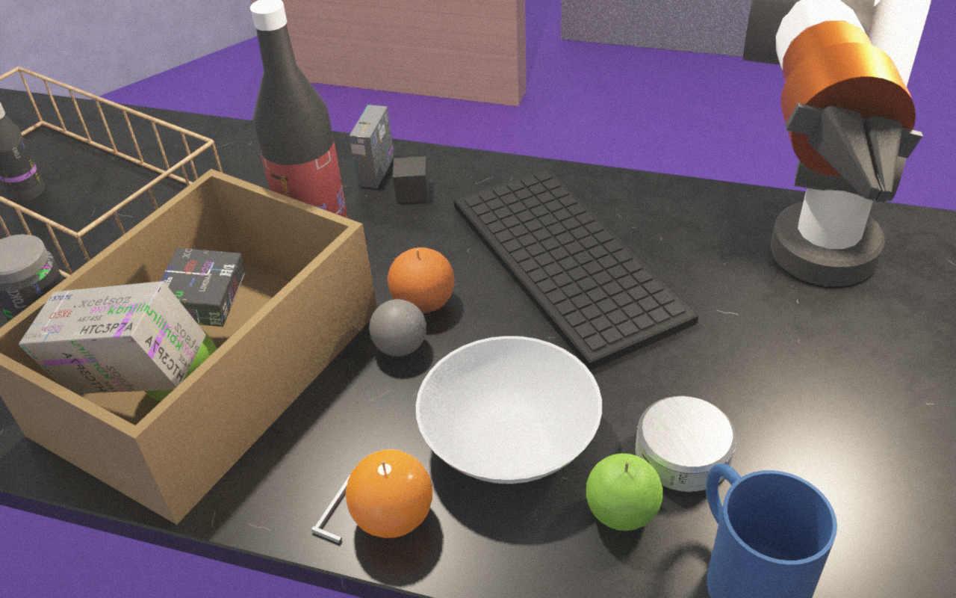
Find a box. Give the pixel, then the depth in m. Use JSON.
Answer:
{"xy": [114, 338], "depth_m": 0.761}

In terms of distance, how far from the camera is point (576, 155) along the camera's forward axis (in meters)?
2.71

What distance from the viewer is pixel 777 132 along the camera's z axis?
274.3 cm

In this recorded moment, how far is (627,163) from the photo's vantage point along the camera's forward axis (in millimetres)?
2669

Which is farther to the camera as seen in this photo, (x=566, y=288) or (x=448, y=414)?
(x=566, y=288)

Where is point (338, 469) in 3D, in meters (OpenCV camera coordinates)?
(-0.126, 0.154, 0.842)

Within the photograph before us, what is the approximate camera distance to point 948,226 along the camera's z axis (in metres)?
1.04

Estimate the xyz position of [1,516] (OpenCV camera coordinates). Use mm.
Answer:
(-969, 441, 1890)

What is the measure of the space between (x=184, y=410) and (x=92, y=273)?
206 millimetres

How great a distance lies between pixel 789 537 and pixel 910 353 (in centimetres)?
28.1

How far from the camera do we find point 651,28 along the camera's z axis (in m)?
3.09

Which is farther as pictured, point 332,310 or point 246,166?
point 246,166

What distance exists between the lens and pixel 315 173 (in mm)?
948

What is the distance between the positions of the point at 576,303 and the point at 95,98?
669 mm

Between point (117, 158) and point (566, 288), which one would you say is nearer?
point (566, 288)

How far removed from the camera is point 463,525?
31.20 inches

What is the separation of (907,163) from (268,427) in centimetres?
227.6

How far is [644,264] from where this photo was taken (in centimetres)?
100.2
